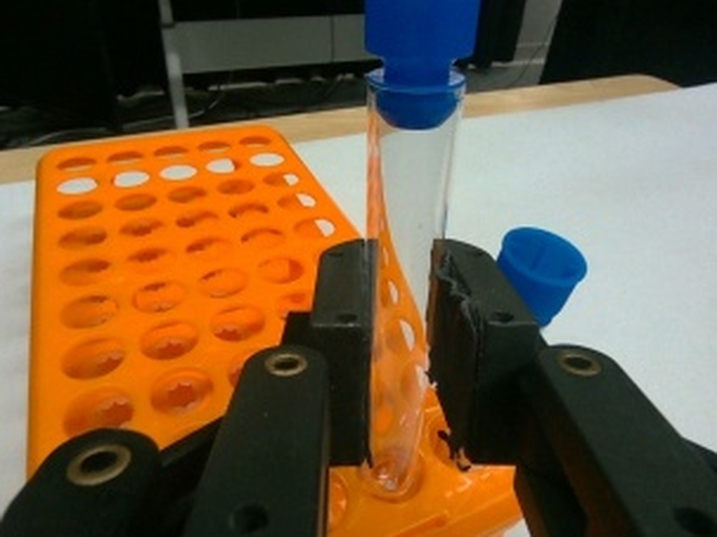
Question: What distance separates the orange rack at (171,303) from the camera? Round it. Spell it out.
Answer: Seven inches.

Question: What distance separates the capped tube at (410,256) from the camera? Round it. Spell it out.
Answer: Three inches.

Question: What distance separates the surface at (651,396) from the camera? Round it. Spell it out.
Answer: Nine inches.

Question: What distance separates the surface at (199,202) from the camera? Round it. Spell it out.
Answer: Nine inches.

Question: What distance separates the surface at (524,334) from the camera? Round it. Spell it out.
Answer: Three inches.

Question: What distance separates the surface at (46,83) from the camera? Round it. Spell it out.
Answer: Sixty-one inches.

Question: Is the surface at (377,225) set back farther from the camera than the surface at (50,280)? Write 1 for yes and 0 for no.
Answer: 0

